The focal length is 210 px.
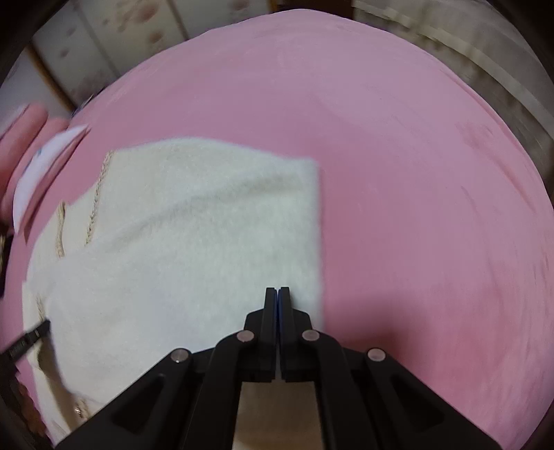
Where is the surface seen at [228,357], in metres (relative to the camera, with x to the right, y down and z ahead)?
(-0.018, 0.043, 0.066)

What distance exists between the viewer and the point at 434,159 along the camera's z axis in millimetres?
133

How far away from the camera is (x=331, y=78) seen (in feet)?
0.641

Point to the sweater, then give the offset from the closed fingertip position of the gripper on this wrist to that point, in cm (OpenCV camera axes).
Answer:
[194,242], offset (-5.9, -3.3, 1.1)

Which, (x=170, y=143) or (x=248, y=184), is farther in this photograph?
(x=170, y=143)

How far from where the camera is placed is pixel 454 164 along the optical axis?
12.8cm

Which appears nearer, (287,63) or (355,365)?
(355,365)

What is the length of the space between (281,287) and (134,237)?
0.132m

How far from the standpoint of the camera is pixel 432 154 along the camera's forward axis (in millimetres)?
134

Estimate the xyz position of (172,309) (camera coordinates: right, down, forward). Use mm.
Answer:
(-71, 49, 125)

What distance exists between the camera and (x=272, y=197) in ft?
0.461

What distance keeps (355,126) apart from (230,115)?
12.6cm

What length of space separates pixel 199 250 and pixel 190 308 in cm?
4.0

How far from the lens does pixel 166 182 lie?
6.60 inches

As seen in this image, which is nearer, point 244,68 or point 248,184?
point 248,184

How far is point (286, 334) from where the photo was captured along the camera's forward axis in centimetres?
8.3

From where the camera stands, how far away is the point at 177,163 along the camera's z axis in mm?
174

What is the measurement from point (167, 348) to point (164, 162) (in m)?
0.168
